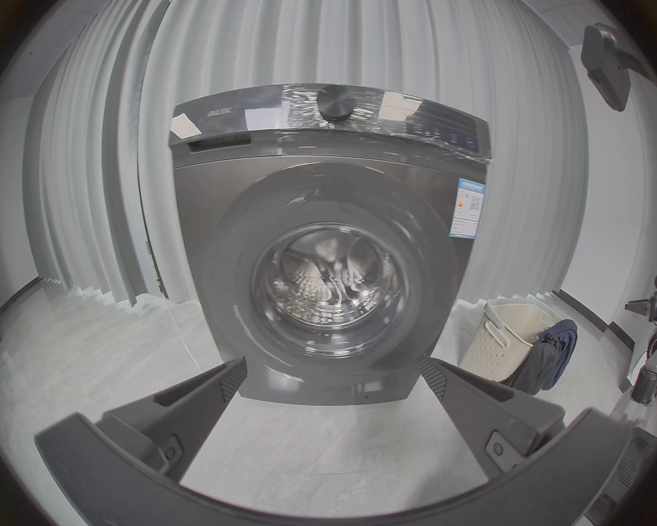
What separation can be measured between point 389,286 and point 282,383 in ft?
1.38

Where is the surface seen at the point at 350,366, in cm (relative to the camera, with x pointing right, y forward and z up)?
(5.2, 39.8, -24.0)

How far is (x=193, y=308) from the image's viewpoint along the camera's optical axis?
3.238 feet

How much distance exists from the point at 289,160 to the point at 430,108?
249mm

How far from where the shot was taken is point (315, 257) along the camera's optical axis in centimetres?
35.7

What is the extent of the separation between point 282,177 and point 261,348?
1.156 ft

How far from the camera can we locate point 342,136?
24.7 centimetres

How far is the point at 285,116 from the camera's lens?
9.13 inches

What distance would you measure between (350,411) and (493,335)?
0.55 m

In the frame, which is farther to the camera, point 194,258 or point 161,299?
point 161,299

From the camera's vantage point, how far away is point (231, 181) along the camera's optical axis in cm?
27.4

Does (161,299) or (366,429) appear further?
(161,299)

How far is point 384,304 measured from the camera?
373 mm

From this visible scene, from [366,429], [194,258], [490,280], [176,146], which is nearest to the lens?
[176,146]

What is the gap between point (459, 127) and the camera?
9.27 inches

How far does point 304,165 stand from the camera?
0.793 feet

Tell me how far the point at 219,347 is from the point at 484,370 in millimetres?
864

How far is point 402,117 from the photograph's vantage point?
23.4 cm

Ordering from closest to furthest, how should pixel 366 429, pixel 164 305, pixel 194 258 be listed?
pixel 194 258 → pixel 366 429 → pixel 164 305

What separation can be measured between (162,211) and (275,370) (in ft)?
3.31

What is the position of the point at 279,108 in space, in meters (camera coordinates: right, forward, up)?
(-0.073, 0.228, 0.234)

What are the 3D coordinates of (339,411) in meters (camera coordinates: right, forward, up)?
(0.037, 0.534, -0.505)

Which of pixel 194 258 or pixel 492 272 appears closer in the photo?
pixel 194 258
